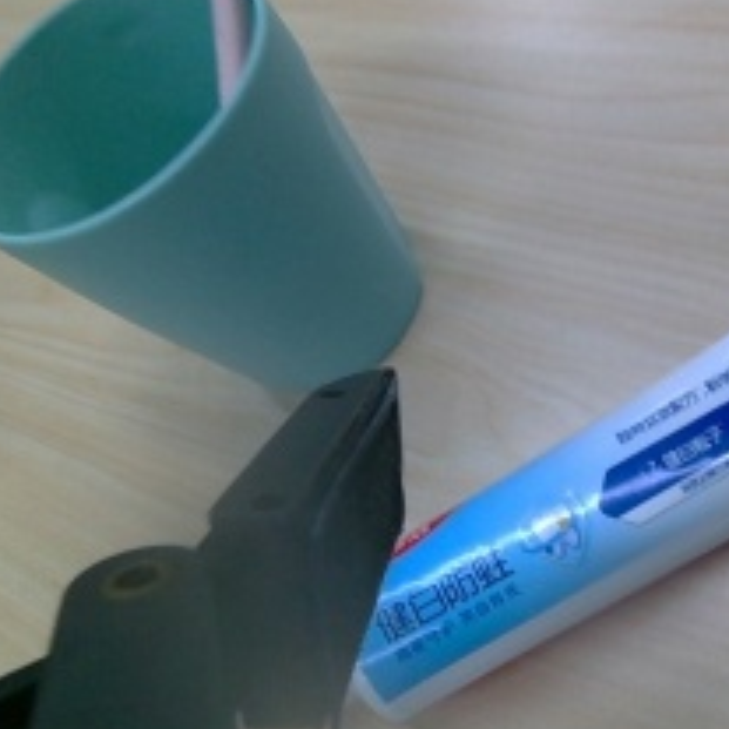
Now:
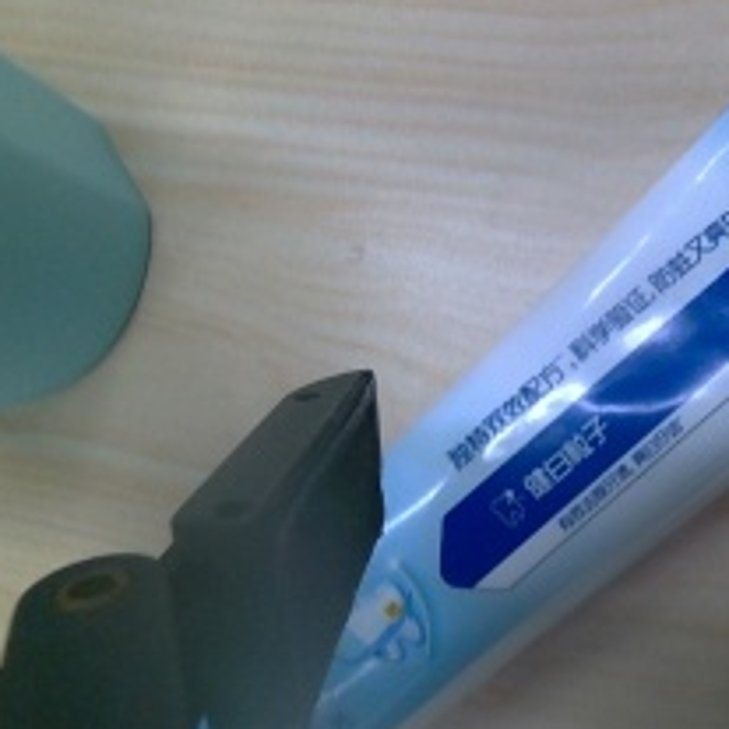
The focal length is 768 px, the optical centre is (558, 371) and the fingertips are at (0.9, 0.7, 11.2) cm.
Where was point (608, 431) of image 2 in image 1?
[722, 436]
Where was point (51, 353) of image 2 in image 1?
[332, 358]
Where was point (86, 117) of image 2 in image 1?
[395, 218]
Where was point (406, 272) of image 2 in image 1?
[591, 345]
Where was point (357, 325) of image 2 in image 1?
[551, 375]
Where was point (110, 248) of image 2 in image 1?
[399, 297]
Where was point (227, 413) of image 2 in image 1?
[448, 422]
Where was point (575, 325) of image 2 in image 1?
[711, 371]
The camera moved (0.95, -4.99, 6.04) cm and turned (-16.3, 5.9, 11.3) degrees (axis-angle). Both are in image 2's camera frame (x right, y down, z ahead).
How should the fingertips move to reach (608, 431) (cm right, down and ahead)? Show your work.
In image 1: (722, 436)
Lens distortion: small
With the camera's turn undone = (722, 436) rotated by (16.3, -5.9, -11.3) degrees = (631, 191)
Disparity in y = 191 - 431 = -240 px
Pixels from centre = 191 - 371 = -180 px
Depth = (focal length * move down - pixels from centre * move ahead) / disparity = (768 * (-4.99) - (-180) * 6.04) / (-240) = (-3832.32 - (-1087.2)) / (-240) = -2745.12 / (-240) = 11.4 cm
Right of the camera = (x - centre x) * depth / focal length = (608 - 558) * 11.4 / 768 = 0.7 cm
Down from the camera = (y - centre y) * depth / focal length = (431 - 371) * 11.4 / 768 = 0.9 cm
From the fingertips = (right, down, depth) - fingertips = (0.7, 0.9, 11.4) - (0.9, 0.7, 11.2) = (-0.2, 0.2, 0.2) cm
Is that point where the fingertips would close? yes
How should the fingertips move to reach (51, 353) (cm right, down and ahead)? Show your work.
In image 1: (332, 358)
Lens distortion: small
With the camera's turn undone = (332, 358) rotated by (16.3, -5.9, -11.3) degrees = (212, 186)
Disparity in y = 186 - 353 = -167 px
Pixels from centre = 186 - 371 = -185 px
Depth = (focal length * move down - pixels from centre * move ahead) / disparity = (768 * (-4.99) - (-185) * 6.04) / (-167) = (-3832.32 - (-1117.4)) / (-167) = -2714.92 / (-167) = 16.3 cm
Right of the camera = (x - centre x) * depth / focal length = (51 - 558) * 16.3 / 768 = -10.8 cm
Down from the camera = (y - centre y) * depth / focal length = (353 - 371) * 16.3 / 768 = -0.4 cm
From the fingertips = (right, down, depth) - fingertips = (-10.8, -0.4, 16.3) - (0.9, 0.7, 11.2) = (-11.7, -1.1, 5.1) cm
Is that point where the fingertips would close? no
